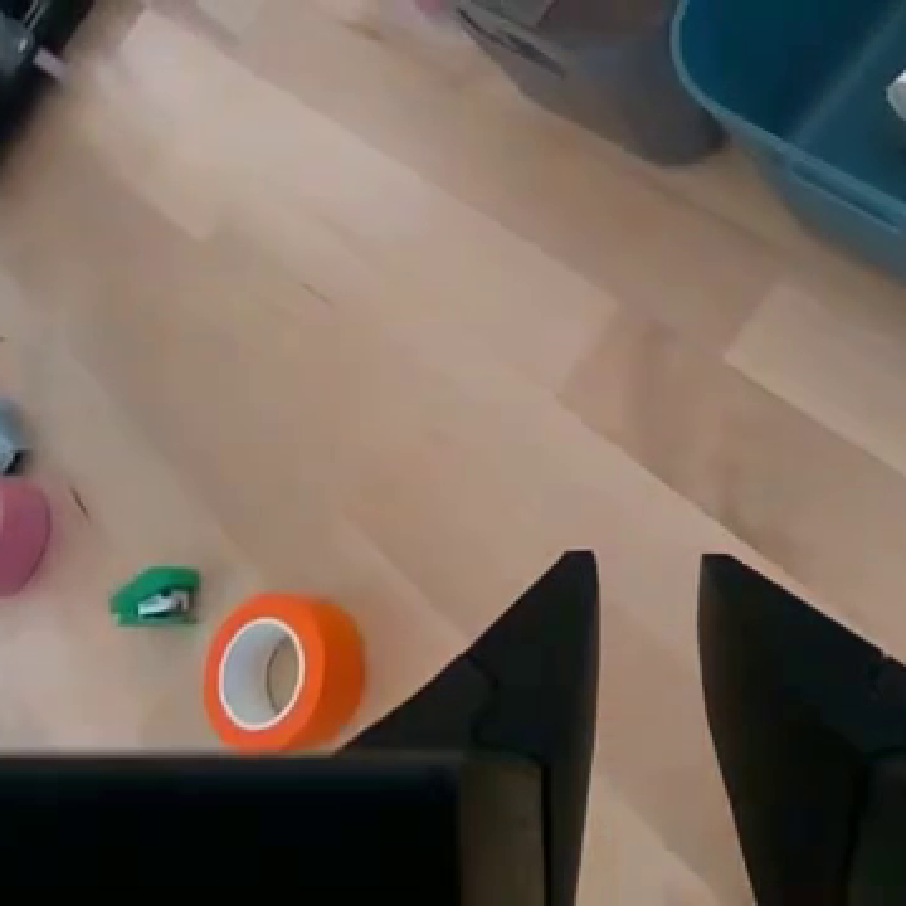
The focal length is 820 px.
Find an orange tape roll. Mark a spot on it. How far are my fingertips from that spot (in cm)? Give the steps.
Where the fingertips would meet: at (656, 589), depth ≈ 10.9 cm
Orange tape roll: at (283, 620), depth ≈ 32.1 cm
Forward = object depth − fingertip depth = 32.1 − 10.9 = 21.2 cm
Right of the fingertips ≈ -12.6 cm
Down from the fingertips ≈ 4.8 cm
Total distance = √(forward² + right² + down²) = √(21.2² + (-12.6)² + 4.8²) = 25.1 cm
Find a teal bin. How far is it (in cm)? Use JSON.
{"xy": [791, 64], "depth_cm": 28.4}
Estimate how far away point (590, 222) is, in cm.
33.8
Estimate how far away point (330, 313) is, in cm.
38.6
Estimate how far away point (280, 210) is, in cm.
41.9
